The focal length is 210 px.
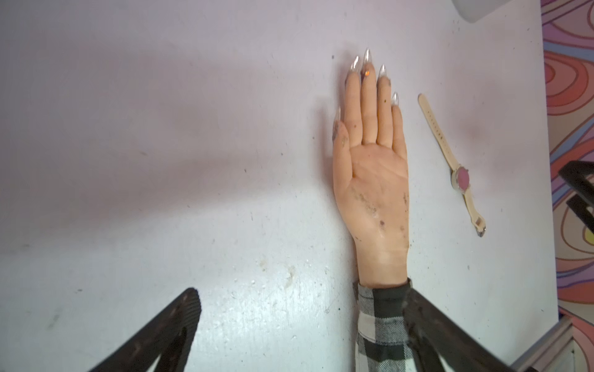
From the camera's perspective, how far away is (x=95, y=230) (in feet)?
0.439

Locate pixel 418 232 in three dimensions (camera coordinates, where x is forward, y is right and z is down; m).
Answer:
(0.261, 0.154, 0.058)

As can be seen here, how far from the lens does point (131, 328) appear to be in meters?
0.141

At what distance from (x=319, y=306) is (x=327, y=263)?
0.038m

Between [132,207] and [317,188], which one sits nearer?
[132,207]

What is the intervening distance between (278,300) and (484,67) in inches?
17.43

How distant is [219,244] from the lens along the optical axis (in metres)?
0.164

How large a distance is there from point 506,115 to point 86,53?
549mm

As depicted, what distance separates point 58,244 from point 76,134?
0.212 ft

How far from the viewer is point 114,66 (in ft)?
0.455

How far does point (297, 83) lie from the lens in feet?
0.638

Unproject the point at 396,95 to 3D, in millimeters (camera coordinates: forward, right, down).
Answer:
(247, 119, -97)

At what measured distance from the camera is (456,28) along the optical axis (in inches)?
11.93

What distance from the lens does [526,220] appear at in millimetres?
381

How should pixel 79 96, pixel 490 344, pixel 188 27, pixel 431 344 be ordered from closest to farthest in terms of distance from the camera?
1. pixel 431 344
2. pixel 79 96
3. pixel 188 27
4. pixel 490 344

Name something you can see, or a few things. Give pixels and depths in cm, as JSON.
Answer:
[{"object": "plaid sleeve", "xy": [378, 325], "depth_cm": 18.2}, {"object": "watch", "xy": [460, 179], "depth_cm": 29.0}]

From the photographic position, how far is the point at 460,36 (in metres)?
0.307

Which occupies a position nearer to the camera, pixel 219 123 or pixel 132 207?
pixel 132 207
